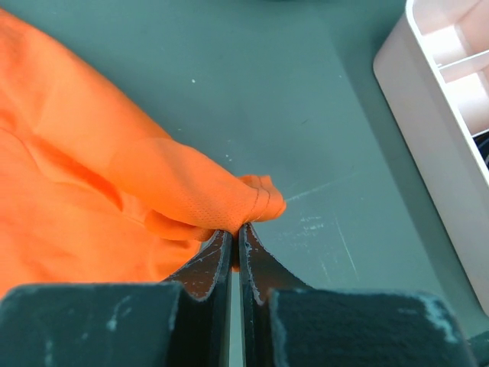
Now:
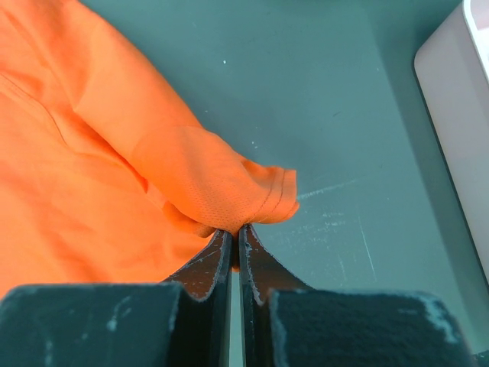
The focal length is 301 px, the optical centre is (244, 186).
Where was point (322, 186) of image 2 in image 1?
[298, 192]
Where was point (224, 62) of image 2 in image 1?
[193, 81]
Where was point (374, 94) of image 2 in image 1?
[339, 100]
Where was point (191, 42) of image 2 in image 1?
[160, 64]
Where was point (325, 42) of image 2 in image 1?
[289, 55]
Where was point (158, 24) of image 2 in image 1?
[126, 49]
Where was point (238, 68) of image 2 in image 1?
[207, 85]
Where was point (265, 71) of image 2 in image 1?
[233, 86]
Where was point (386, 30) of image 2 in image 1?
[344, 40]
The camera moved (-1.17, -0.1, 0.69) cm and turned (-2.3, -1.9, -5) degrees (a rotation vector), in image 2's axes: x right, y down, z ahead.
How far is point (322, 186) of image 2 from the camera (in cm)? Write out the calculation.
Same point in image 1: (298, 192)
Lens distortion: small
With the camera's turn undone = (298, 192) rotated by (2.3, 1.9, 5) degrees = (308, 185)
Disparity in x = 308 - 322 = -14 px
Pixels from centre = 308 - 244 = 64 px
Depth = (focal length * move right - pixels from centre * move ahead) / disparity = (301 * (-1.17) - 64 * 0.69) / (-14) = (-352.17 - 44.16) / (-14) = -396.33 / (-14) = 28.3 cm
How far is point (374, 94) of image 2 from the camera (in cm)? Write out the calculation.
Same point in image 1: (339, 100)
Lens distortion: small
With the camera's turn undone = (339, 100) rotated by (2.3, 1.9, 5) degrees = (359, 95)
Disparity in x = 359 - 374 = -15 px
Pixels from centre = 359 - 244 = 115 px
Depth = (focal length * move right - pixels from centre * move ahead) / disparity = (301 * (-1.17) - 115 * 0.69) / (-15) = (-352.17 - 79.35) / (-15) = -431.52 / (-15) = 28.8 cm
